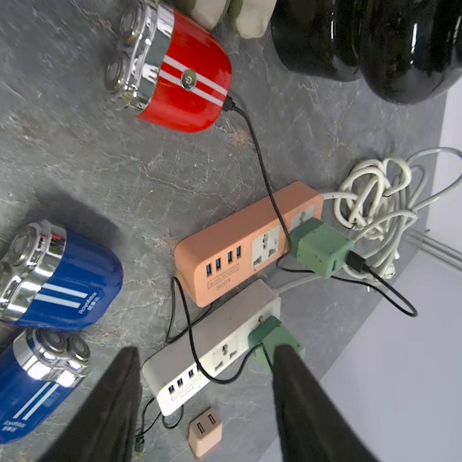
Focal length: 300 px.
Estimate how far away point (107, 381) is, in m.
0.08
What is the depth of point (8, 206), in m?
0.16
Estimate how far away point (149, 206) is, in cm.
21.8
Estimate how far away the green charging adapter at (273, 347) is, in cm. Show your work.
Actual size: about 4.5 cm
Endpoints: (257, 362), (291, 333)
Size in pixels = sqrt((291 - 257)^2 + (362 - 333)^2) = 45 px
Depth = focal length * actual size / size in pixels = 300 * 4.5 / 45 = 30.0 cm
